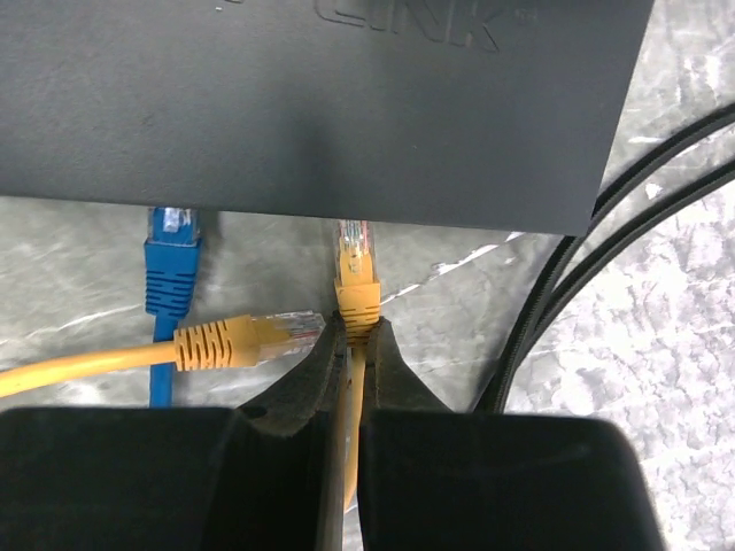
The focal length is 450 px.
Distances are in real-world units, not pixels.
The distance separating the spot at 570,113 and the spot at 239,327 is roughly 11 cm.
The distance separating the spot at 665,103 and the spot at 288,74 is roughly 13 cm.
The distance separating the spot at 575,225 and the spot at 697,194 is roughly 7 cm.
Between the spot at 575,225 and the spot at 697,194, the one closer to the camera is the spot at 575,225.
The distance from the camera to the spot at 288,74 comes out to 10 cm.
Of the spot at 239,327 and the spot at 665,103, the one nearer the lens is the spot at 239,327.
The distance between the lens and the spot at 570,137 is 12 cm.
